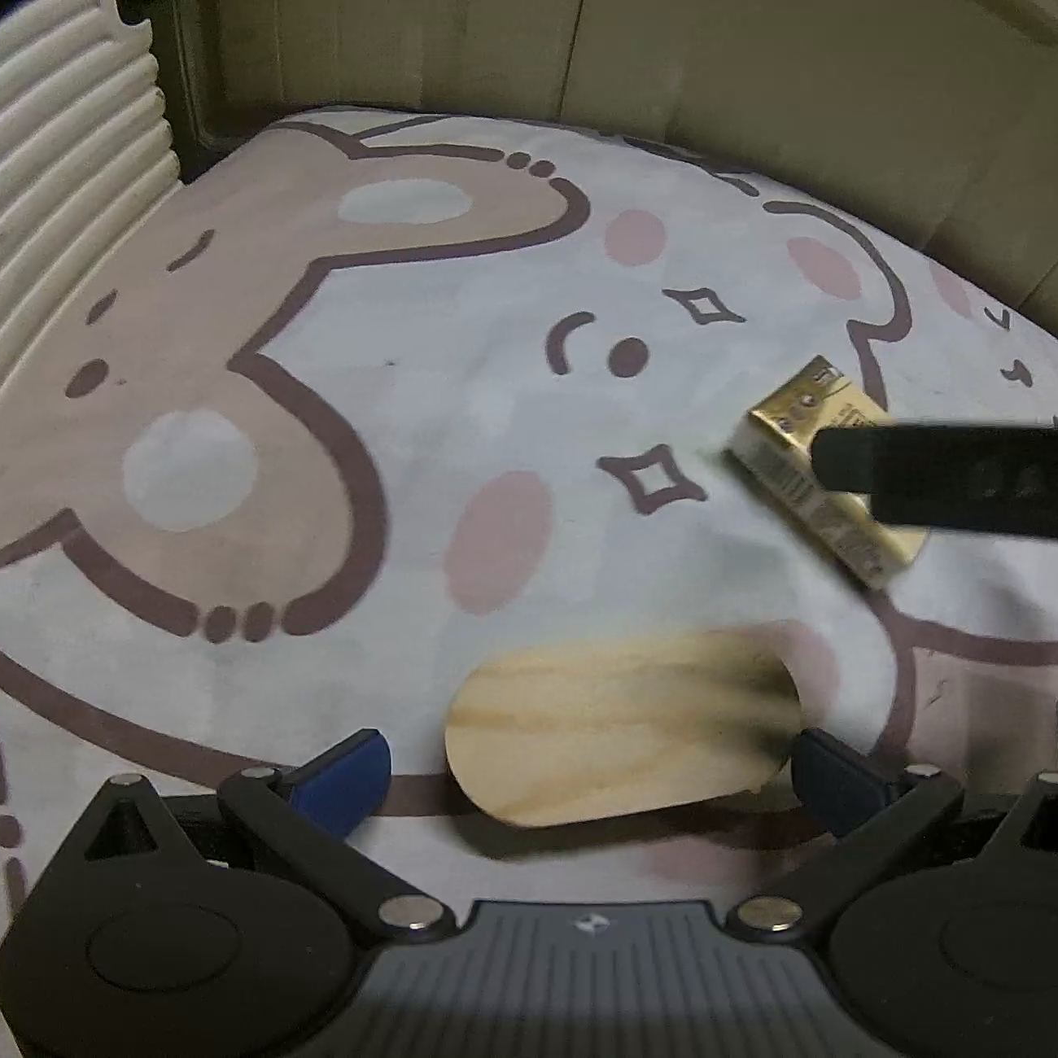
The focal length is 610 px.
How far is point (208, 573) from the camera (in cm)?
16.4
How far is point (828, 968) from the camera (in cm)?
5.0
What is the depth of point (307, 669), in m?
0.159
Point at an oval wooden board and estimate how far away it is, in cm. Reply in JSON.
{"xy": [571, 732], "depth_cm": 13.3}
